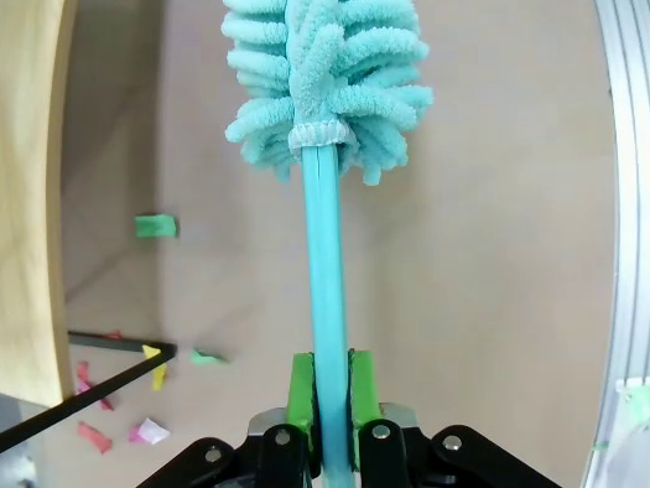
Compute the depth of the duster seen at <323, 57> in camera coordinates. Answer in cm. 10.7 centimeters
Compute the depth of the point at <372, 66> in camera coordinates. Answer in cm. 11.8 centimeters
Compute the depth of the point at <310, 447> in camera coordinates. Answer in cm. 11.1 centimeters
